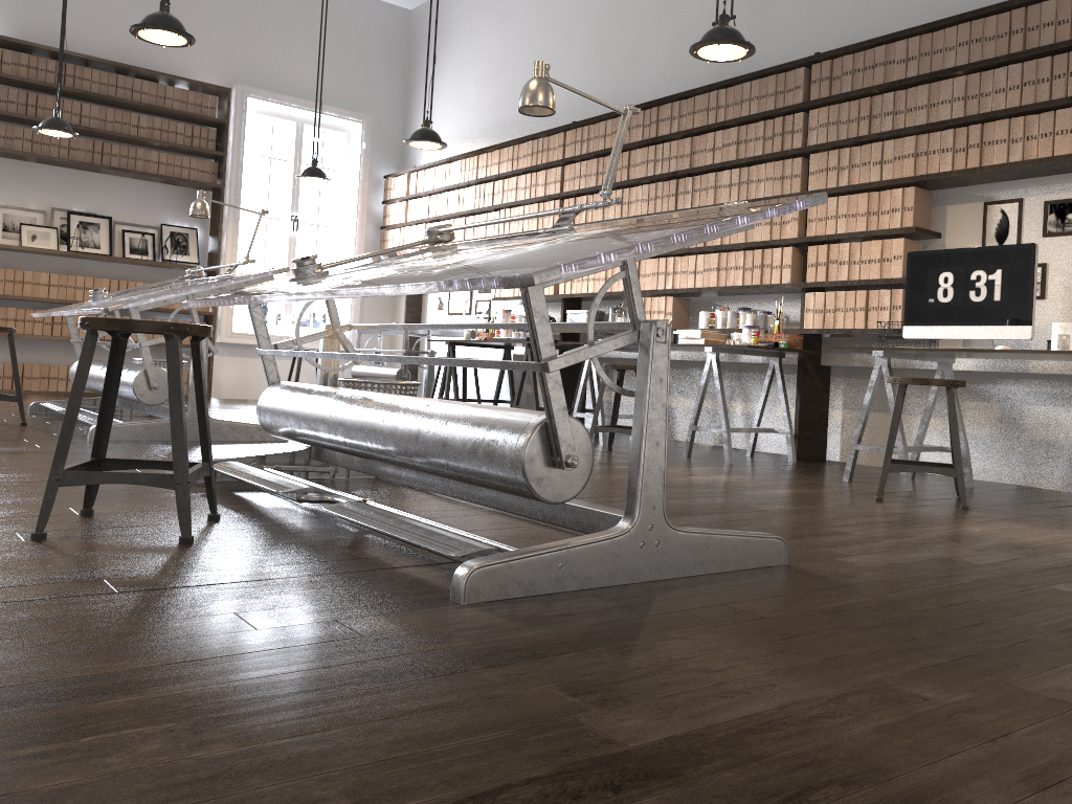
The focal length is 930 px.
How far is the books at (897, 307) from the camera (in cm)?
508.5
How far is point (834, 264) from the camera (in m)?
5.39
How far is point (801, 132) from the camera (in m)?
5.64
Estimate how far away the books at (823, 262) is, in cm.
548.0
